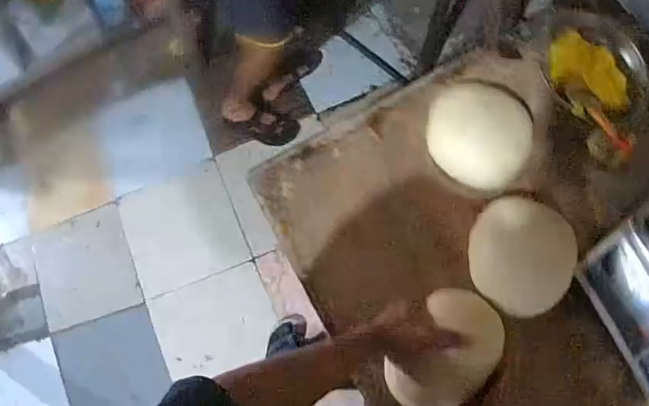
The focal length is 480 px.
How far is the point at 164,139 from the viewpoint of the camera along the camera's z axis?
161.5cm

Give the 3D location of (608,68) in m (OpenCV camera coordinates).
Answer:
(0.539, -0.229, 0.755)

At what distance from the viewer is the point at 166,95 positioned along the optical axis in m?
1.651

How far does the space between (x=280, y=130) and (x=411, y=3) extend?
27.41 inches

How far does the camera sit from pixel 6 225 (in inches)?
60.55

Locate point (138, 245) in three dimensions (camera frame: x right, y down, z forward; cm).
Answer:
(-62.2, 15.7, 153.0)

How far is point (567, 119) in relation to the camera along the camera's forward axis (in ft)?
2.424

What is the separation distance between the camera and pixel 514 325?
0.641 m

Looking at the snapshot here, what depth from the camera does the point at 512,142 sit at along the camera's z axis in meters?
0.751

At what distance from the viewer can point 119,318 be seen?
4.820 ft

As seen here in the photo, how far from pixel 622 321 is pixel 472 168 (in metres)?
0.351

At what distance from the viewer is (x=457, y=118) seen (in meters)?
0.771

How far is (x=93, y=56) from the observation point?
4.970 feet

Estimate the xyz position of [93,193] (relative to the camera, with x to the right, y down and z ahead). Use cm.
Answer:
(-83.0, -1.7, 158.7)

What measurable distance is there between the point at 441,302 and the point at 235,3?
1.318m
